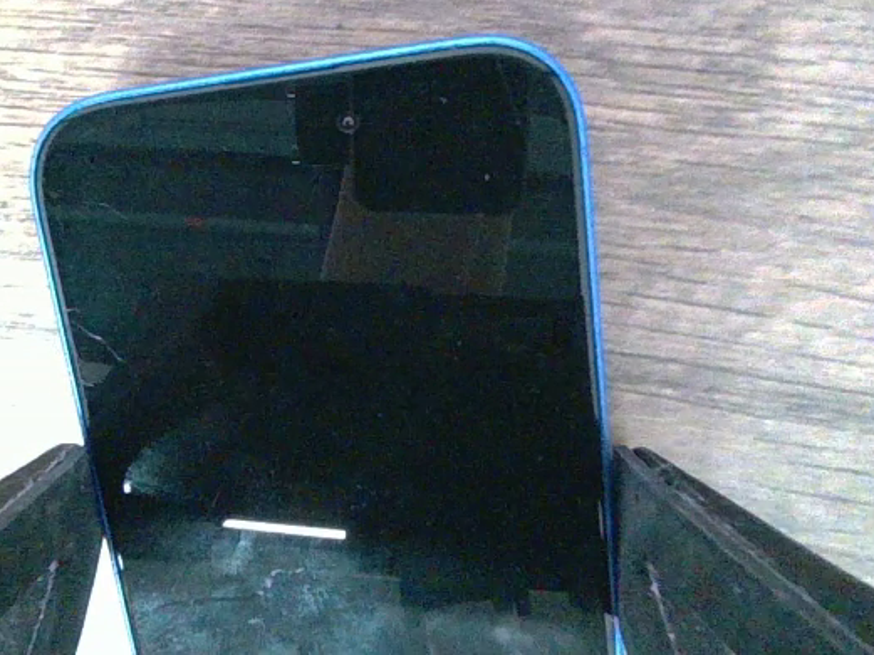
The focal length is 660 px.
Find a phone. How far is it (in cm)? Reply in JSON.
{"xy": [321, 264], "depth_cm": 8.9}
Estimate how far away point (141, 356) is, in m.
0.09
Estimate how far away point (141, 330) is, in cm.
9.3
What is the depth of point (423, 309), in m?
0.09
